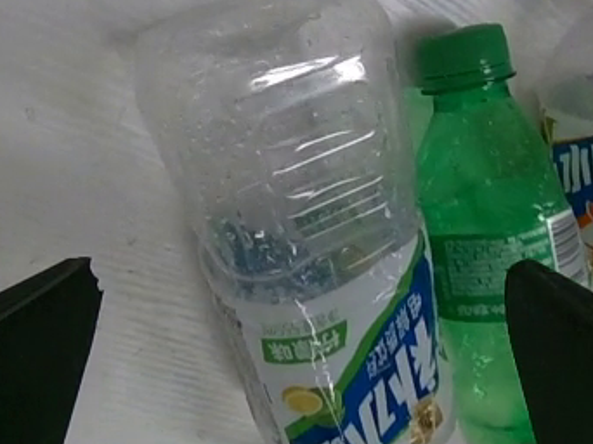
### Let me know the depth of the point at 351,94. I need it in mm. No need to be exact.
231

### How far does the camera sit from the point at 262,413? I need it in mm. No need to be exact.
209

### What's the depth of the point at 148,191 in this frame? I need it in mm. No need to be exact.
217

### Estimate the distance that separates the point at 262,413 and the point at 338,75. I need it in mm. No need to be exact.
112

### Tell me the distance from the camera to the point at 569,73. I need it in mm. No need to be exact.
228

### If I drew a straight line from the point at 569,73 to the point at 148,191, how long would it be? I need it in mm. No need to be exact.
147

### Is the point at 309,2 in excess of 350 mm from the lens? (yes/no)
No

